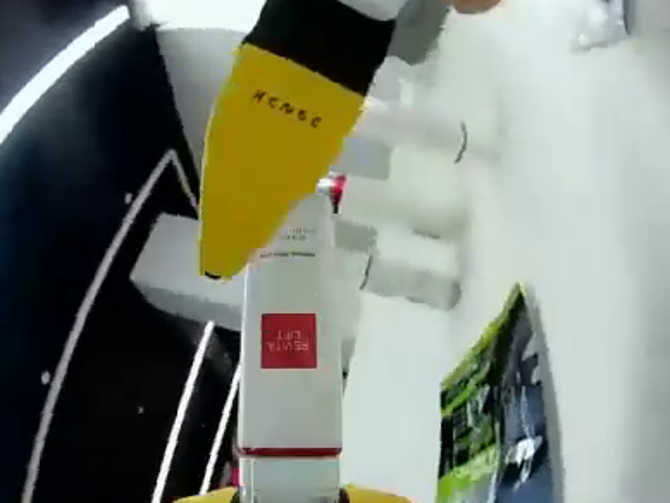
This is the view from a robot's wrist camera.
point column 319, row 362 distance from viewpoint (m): 0.10
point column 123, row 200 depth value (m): 2.58
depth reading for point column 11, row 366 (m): 1.57
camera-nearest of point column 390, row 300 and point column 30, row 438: point column 390, row 300
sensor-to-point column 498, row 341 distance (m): 0.21
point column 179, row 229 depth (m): 2.98
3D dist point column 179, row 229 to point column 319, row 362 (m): 3.18
